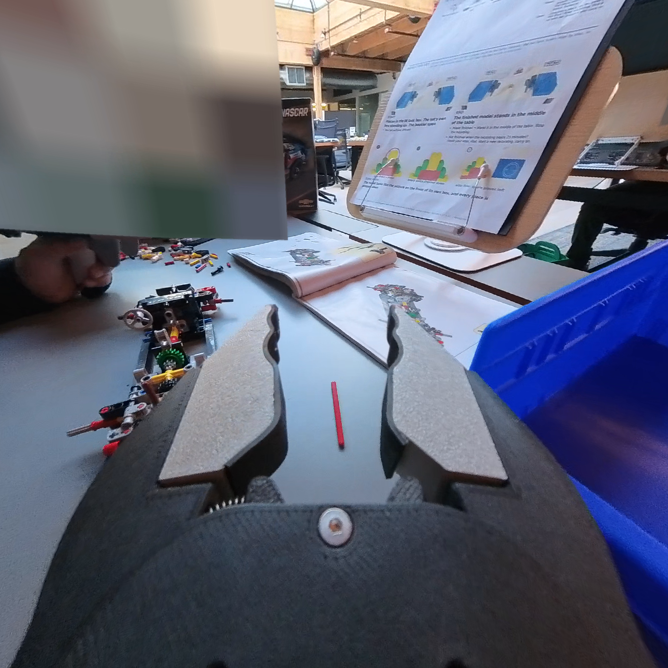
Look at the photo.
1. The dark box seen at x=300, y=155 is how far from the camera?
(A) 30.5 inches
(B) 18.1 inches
(A)
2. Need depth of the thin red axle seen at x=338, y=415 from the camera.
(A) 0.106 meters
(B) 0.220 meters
(B)
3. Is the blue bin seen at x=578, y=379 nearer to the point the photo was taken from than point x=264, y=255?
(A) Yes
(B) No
(A)
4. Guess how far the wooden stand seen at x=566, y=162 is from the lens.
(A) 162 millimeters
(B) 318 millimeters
(B)
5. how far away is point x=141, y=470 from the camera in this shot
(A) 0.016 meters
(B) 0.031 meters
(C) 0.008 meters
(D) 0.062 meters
(D)
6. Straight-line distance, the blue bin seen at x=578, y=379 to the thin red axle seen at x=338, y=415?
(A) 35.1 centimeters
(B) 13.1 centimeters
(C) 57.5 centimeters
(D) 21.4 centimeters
(D)
